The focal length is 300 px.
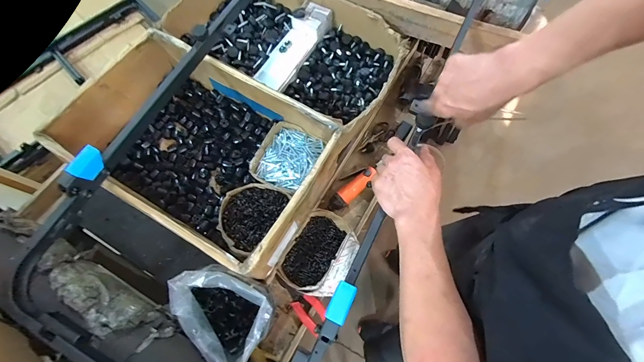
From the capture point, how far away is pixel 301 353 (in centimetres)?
43.1

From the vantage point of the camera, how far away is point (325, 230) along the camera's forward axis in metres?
0.70

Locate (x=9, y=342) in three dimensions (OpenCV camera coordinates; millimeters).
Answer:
(-485, 250, 465)

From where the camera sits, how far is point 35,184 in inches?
42.22

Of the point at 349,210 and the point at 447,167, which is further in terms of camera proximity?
the point at 447,167

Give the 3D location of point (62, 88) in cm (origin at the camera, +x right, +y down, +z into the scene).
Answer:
(-123.5, -43.9, 142.8)

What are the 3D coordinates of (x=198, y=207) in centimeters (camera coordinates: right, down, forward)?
(-29.0, 6.2, 70.4)

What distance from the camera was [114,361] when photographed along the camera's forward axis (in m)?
0.44

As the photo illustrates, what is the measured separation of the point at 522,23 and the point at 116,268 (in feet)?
3.79

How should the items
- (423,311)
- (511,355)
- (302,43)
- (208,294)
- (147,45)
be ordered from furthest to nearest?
(302,43) → (147,45) → (208,294) → (423,311) → (511,355)

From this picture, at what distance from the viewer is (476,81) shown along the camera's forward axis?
39.0 centimetres

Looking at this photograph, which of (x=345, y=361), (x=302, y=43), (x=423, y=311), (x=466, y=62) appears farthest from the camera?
(x=345, y=361)

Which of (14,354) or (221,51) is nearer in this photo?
(14,354)

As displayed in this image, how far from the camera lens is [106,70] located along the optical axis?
654 mm

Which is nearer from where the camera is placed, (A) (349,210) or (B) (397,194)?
(B) (397,194)

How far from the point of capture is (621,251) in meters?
0.25

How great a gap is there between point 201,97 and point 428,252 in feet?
2.20

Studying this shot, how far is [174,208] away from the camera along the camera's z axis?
0.70 m

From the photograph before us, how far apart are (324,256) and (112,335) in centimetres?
39.9

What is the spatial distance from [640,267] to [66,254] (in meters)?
0.77

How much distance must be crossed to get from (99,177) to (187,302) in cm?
26.7

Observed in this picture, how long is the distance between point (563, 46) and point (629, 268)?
240 millimetres

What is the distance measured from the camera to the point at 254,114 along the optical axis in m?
0.77
